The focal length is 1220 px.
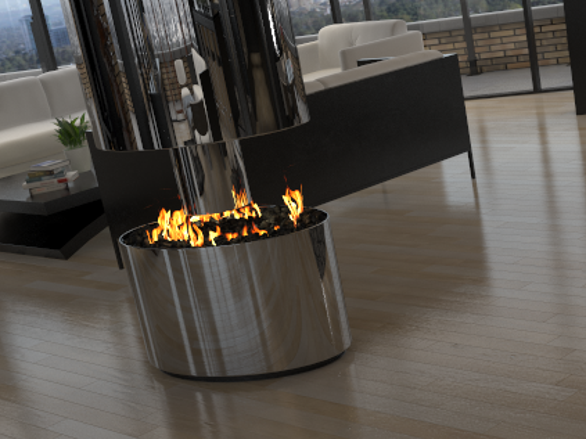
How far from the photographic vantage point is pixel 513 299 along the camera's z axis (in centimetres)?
492

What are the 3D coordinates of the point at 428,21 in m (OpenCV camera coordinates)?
(1.17, -1.69, 10.60)

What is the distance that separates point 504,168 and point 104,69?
11.9 feet

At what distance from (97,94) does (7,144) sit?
4431 millimetres

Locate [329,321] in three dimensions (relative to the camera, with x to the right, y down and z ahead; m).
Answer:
(0.13, 0.38, 4.53)

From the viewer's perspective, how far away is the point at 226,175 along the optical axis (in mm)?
4589

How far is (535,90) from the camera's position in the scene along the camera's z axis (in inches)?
404

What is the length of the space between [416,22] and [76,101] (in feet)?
9.64

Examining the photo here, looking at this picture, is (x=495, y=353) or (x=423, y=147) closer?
(x=495, y=353)

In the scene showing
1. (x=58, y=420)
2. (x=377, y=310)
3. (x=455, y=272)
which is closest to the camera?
(x=58, y=420)

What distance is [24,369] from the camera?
5264 mm

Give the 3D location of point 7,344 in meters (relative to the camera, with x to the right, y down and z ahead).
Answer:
(-1.27, 0.57, 5.69)

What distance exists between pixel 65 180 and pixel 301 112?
10.7 ft

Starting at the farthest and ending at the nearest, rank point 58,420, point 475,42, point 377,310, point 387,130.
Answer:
point 475,42 → point 387,130 → point 377,310 → point 58,420

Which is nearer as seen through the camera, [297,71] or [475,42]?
[297,71]

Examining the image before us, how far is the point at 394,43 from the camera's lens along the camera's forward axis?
29.6 feet

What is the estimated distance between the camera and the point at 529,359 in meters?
4.22

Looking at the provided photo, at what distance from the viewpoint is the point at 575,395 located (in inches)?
150

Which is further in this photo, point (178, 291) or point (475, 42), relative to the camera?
point (475, 42)

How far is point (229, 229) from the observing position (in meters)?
4.56

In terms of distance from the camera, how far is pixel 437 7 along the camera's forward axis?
34.5 feet

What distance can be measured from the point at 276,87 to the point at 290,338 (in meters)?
0.90

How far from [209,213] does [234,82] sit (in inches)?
22.0
